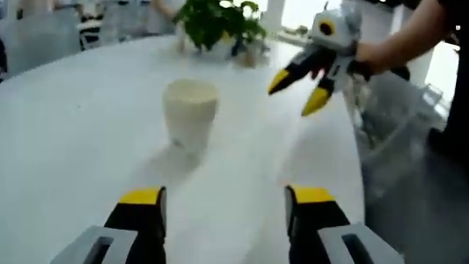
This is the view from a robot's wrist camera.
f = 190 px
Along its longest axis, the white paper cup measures 105 mm.
